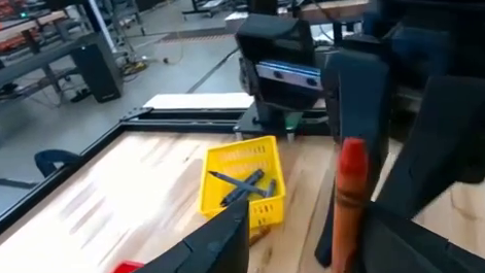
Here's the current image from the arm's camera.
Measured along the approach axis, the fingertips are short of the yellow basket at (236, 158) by 42 centimeters.
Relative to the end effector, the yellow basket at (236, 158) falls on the left.
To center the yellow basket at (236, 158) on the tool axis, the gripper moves 8 centimeters left and 13 centimeters down.
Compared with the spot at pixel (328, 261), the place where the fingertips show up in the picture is higher.
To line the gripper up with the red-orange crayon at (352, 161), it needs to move 1 centimeter right.
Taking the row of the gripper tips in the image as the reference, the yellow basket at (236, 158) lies above it.
